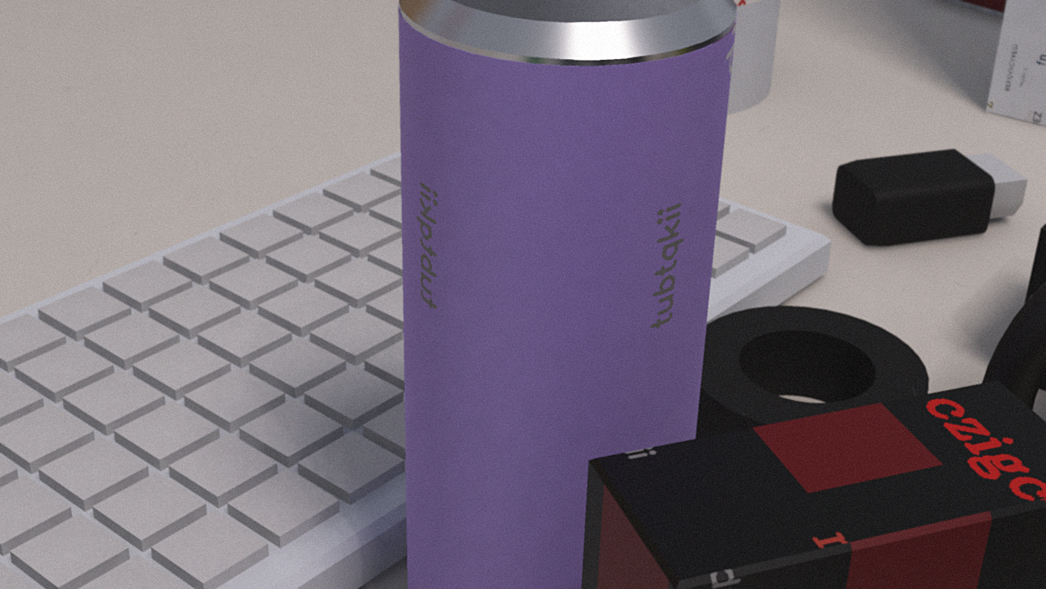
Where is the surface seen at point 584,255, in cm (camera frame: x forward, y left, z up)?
(23.0, -0.9, 0.6)

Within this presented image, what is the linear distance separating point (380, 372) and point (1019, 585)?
0.179 meters

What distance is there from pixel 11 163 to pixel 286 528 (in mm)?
237

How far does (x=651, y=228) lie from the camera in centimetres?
23.2

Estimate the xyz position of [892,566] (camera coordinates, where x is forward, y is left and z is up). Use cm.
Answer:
(19.6, -4.8, -3.5)

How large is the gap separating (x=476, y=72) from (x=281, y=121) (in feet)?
1.024

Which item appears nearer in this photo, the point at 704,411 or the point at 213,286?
the point at 704,411

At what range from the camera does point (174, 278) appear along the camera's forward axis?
15.28 inches

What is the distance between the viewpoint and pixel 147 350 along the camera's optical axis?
0.358 m

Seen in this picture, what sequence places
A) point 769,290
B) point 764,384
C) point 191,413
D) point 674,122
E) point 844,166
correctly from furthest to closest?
point 844,166, point 769,290, point 764,384, point 191,413, point 674,122

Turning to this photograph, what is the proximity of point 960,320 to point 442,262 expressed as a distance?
0.718 feet

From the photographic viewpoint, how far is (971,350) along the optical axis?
1.310 ft

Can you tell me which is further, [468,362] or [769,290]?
[769,290]

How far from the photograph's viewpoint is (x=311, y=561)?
297mm

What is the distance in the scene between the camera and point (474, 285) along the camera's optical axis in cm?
23.7

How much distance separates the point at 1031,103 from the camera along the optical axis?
53.3 cm

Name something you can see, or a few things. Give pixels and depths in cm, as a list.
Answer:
- plug [924,196]: 44.3 cm

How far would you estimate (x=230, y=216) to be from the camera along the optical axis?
457mm
